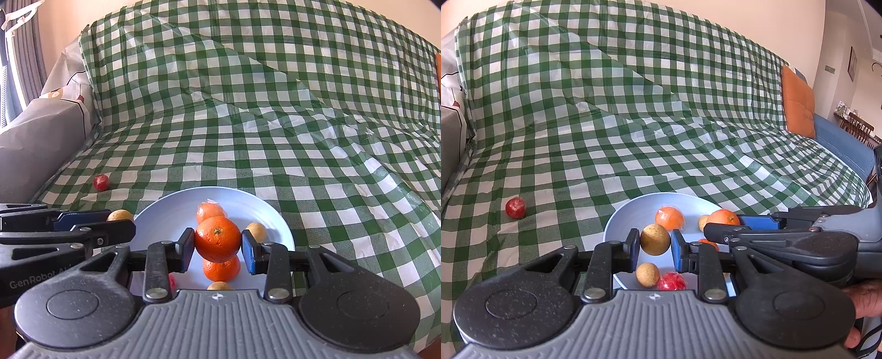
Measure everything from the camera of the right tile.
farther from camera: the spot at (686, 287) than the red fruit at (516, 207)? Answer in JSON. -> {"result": false}
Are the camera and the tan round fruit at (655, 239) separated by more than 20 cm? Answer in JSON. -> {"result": false}
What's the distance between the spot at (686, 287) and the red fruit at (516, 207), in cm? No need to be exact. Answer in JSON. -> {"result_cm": 25}
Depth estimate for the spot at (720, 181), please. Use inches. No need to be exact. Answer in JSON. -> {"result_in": 17}
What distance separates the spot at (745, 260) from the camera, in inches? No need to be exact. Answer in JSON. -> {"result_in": 3}
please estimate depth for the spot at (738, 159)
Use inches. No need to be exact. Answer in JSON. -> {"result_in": 21}
